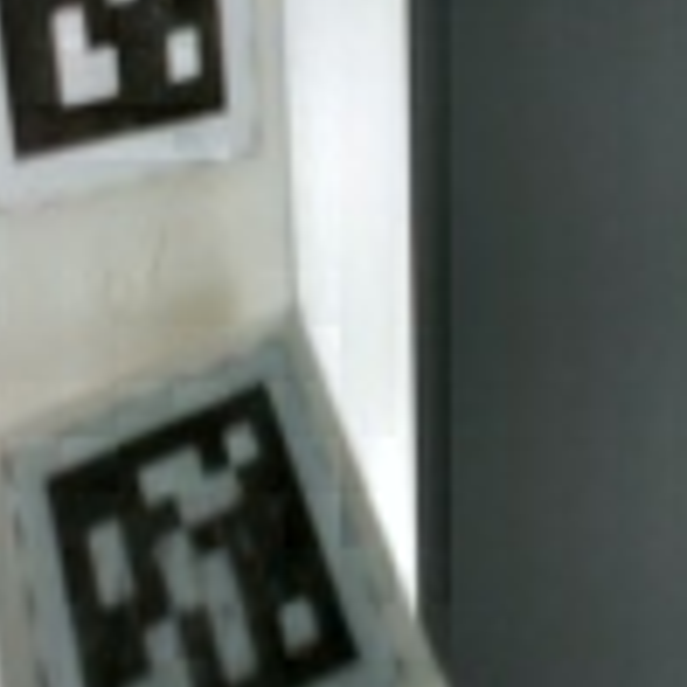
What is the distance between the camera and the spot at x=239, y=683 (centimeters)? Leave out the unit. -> 8.9
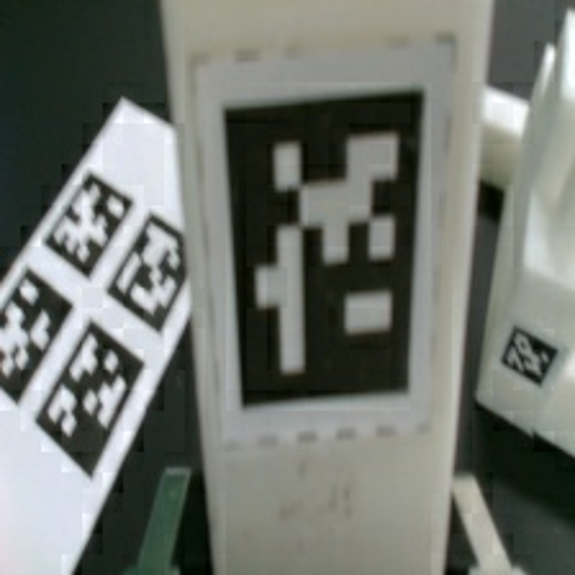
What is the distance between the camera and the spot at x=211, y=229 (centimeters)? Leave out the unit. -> 5.3
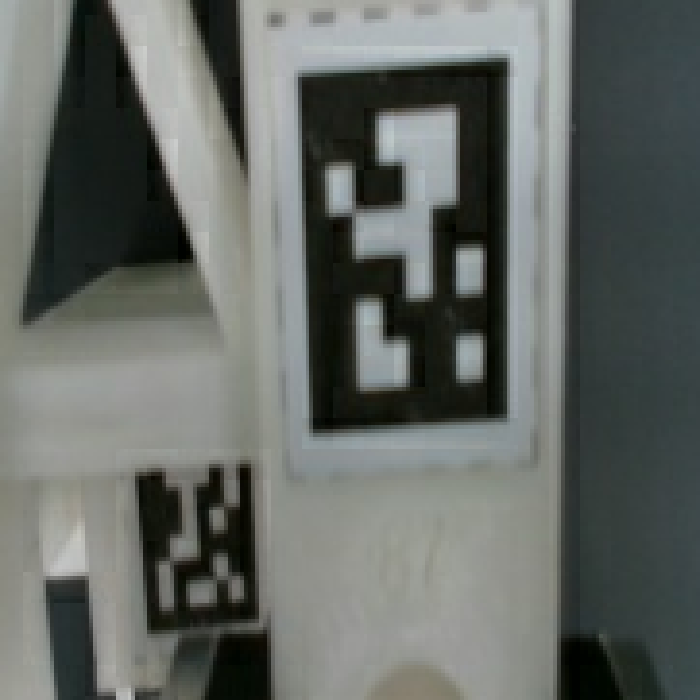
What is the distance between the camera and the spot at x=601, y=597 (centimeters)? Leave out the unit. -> 22.0
